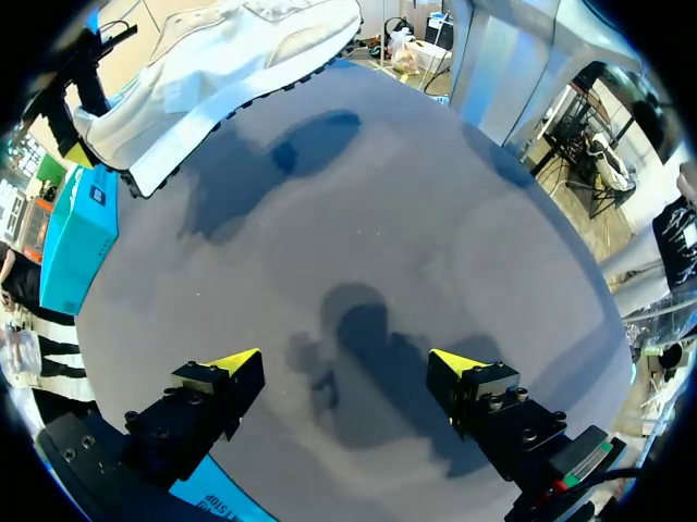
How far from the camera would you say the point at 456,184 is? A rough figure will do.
About 10 in.
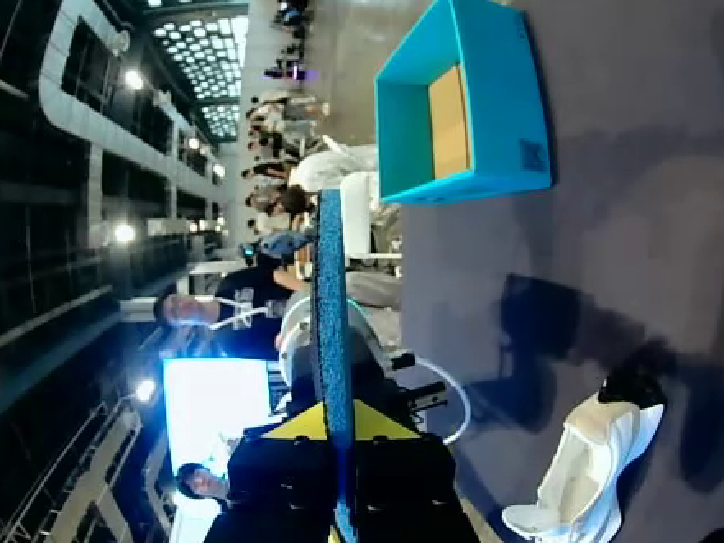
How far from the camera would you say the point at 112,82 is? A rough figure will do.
About 178 in.
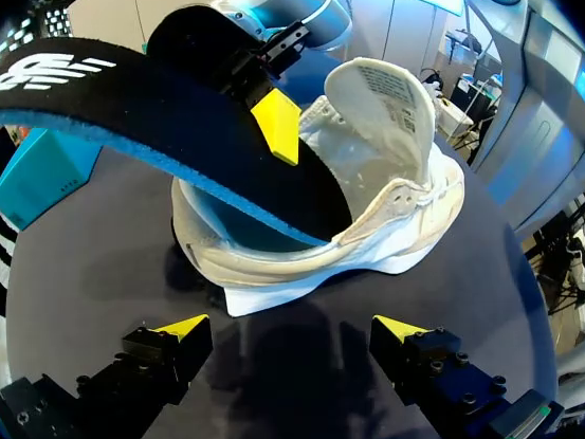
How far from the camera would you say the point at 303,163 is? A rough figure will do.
About 5 in.
